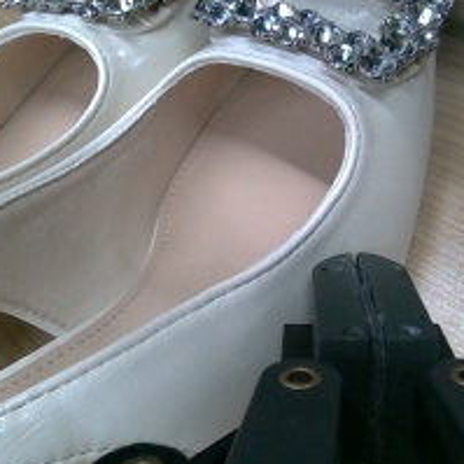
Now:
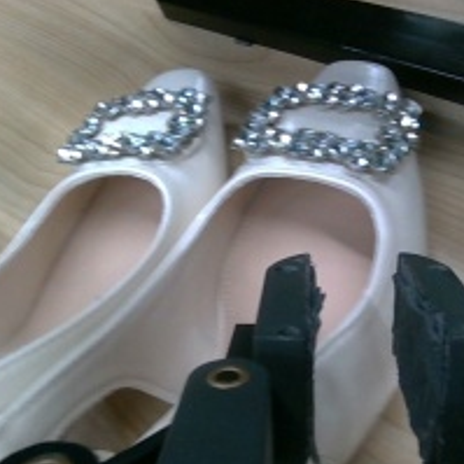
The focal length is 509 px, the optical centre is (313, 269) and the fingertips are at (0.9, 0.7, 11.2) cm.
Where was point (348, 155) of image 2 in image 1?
[333, 46]
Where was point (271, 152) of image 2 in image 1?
[235, 30]
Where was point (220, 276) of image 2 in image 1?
[166, 190]
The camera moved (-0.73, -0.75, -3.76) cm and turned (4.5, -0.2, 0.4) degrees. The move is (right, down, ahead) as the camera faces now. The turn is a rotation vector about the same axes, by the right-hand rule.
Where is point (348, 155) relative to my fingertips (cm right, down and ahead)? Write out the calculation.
In image 1: (333, 46)
Lens distortion: small
With the camera's turn undone = (333, 46) rotated by (-4.5, 0.2, -0.4) degrees = (333, 92)
Parallax in y = 92 - 155 = -63 px
Pixels from centre = 92 - 269 = -177 px
Depth = (focal length × move down - pixels from centre × move ahead) / parallax = (509 × (-0.75) - (-177) × (-3.76)) / (-63) = (-381.75 - 665.52) / (-63) = -1047.27 / (-63) = 16.6 cm
Right of the camera = (x - centre x) × depth / focal length = (348 - 313) × 16.6 / 509 = 1.1 cm
Down from the camera = (y - centre y) × depth / focal length = (155 - 269) × 16.6 / 509 = -3.7 cm
From the fingertips = (right, down, depth) - fingertips = (1.1, -3.7, 16.6) - (0.9, 0.7, 11.2) = (0.2, -4.4, 5.4) cm
Would the fingertips close on that exact spot? no
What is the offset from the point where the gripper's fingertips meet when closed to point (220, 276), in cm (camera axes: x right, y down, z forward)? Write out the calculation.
In image 1: (166, 190)
Lens distortion: small
With the camera's turn undone = (166, 190) rotated by (-4.5, 0.2, -0.4) degrees = (169, 232)
Parallax in x = 169 - 220 = -51 px
Pixels from centre = 169 - 313 = -144 px
Depth = (focal length × move right - pixels from centre × move ahead) / parallax = (509 × (-0.73) - (-144) × (-3.76)) / (-51) = (-371.57 - 541.44) / (-51) = -913.01 / (-51) = 17.9 cm
Right of the camera = (x - centre x) × depth / focal length = (220 - 313) × 17.9 / 509 = -3.3 cm
Down from the camera = (y - centre y) × depth / focal length = (276 - 269) × 17.9 / 509 = 0.2 cm
From the fingertips = (right, down, depth) - fingertips = (-3.3, 0.2, 17.9) - (0.9, 0.7, 11.2) = (-4.2, -0.5, 6.7) cm
Would the fingertips close on that exact spot? no
